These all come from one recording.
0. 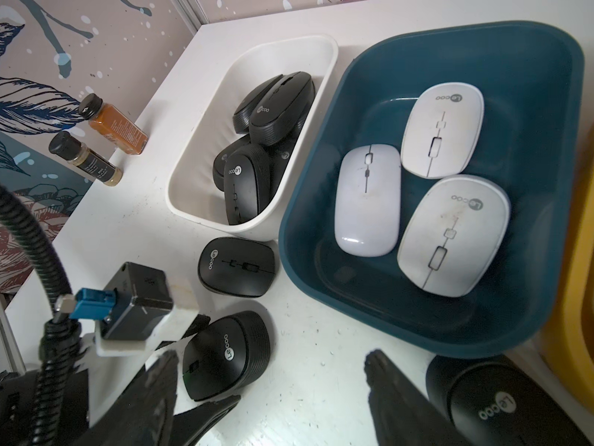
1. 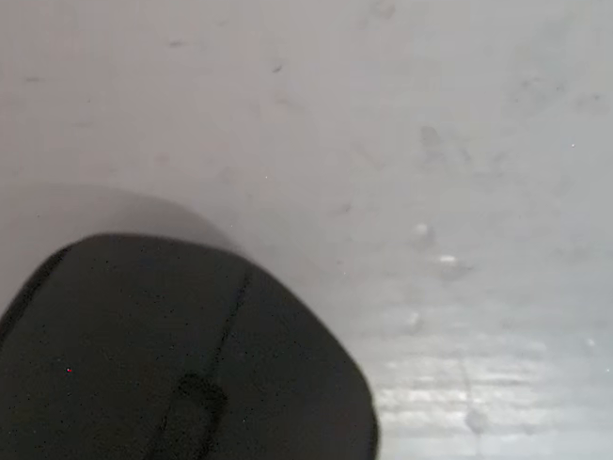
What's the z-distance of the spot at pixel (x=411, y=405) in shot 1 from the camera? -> 0.112 metres.
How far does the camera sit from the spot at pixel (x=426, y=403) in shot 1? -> 0.112 metres.
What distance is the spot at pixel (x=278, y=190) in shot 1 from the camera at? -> 0.101 metres.
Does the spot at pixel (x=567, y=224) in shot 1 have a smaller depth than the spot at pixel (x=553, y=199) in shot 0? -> Yep.
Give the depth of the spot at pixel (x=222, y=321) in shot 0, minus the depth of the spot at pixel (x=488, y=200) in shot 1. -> 0.125 metres.
